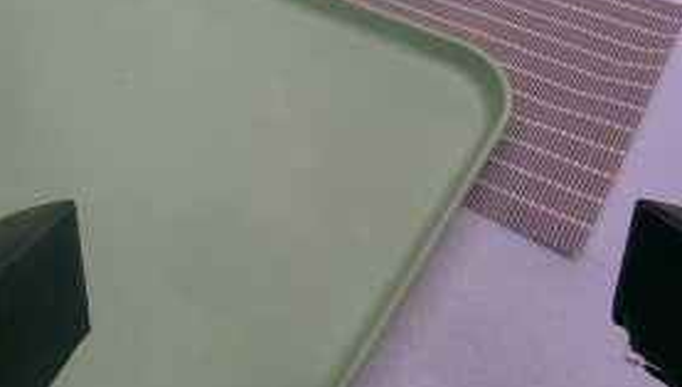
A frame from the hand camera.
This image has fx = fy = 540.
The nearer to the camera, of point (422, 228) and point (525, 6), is point (422, 228).
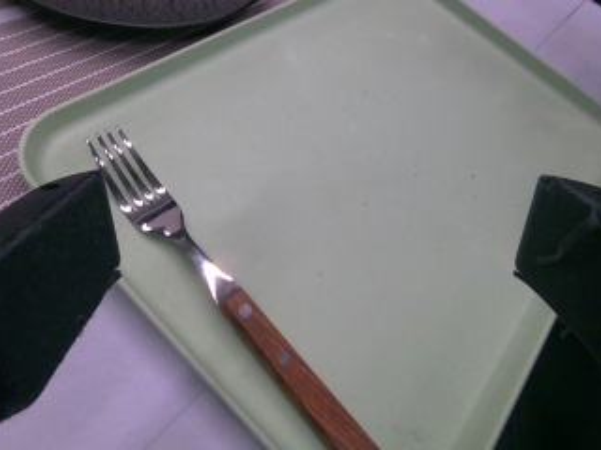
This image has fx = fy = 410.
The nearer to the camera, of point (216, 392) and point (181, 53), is point (216, 392).
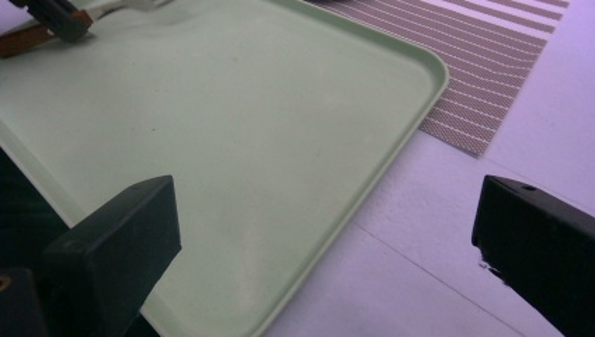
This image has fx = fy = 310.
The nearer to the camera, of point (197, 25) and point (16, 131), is point (16, 131).
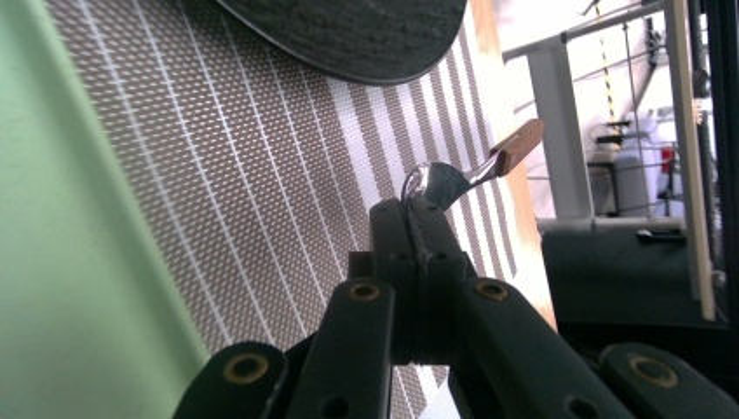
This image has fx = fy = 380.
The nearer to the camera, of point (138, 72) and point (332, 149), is point (138, 72).
